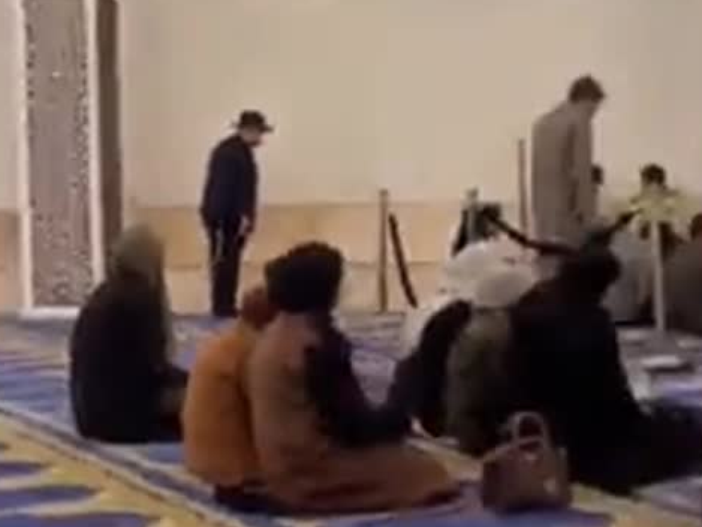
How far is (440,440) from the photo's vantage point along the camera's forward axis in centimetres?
649

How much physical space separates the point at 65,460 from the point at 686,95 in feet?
23.3

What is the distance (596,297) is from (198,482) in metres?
1.22

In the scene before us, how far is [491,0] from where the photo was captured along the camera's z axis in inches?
522

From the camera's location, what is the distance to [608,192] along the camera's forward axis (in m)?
12.8

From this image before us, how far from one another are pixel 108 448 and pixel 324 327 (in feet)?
5.77

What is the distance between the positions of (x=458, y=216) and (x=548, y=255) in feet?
16.1

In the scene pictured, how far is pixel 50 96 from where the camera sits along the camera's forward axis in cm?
1234

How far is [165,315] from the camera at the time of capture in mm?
6793

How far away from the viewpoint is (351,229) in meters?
13.4

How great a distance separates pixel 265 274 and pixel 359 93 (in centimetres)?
806

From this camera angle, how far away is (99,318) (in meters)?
6.64

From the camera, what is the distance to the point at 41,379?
886 centimetres

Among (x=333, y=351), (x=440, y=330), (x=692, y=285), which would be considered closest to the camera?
(x=333, y=351)

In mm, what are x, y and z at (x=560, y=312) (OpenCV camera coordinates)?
(554, 129, 5559)

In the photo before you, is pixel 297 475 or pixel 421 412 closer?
pixel 297 475

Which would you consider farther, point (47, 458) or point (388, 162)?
point (388, 162)

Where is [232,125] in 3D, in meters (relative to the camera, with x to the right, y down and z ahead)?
(-0.74, -0.87, 13.19)

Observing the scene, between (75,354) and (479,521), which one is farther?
(75,354)

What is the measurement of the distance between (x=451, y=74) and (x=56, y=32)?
2560mm

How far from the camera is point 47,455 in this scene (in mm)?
6545

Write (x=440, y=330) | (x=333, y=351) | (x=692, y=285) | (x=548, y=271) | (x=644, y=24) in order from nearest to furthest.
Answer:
1. (x=333, y=351)
2. (x=440, y=330)
3. (x=548, y=271)
4. (x=692, y=285)
5. (x=644, y=24)

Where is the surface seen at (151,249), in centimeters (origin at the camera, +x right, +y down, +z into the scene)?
(-63, -4, 666)
